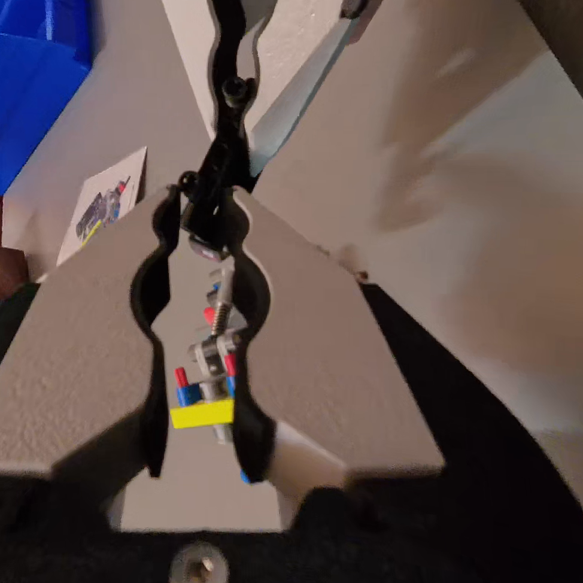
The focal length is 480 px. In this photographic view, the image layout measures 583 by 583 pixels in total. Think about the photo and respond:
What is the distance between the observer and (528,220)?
18.8cm

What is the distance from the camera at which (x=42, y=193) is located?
498mm

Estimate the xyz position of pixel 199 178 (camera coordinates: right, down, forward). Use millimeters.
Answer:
(-30, -36, 143)

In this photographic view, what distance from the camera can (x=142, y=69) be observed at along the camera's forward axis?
38.0 centimetres

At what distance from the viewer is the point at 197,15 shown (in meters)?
0.14

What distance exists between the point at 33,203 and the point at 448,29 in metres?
0.48

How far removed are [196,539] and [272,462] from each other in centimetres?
2.1

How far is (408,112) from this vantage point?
0.22 metres

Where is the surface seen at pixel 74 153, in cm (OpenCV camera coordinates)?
(-22.7, -14.4, 45.1)

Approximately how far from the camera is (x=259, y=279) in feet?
0.32

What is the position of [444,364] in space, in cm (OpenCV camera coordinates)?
(2.3, 1.1, 8.7)

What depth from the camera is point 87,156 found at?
1.414ft

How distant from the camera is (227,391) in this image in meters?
0.20

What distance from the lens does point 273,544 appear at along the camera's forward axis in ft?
0.18
